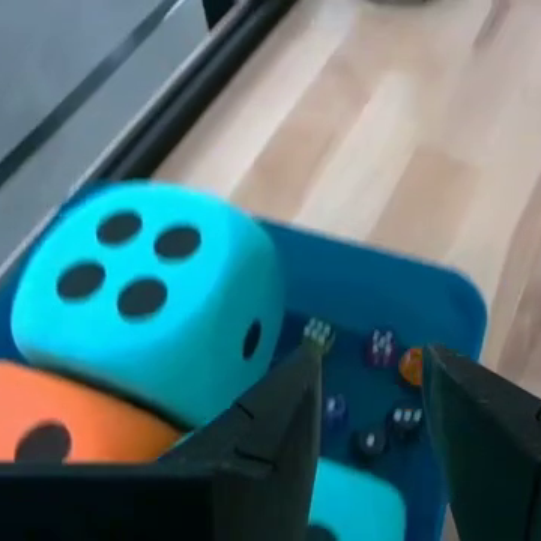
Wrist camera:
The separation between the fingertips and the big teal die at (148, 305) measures 90 millimeters.
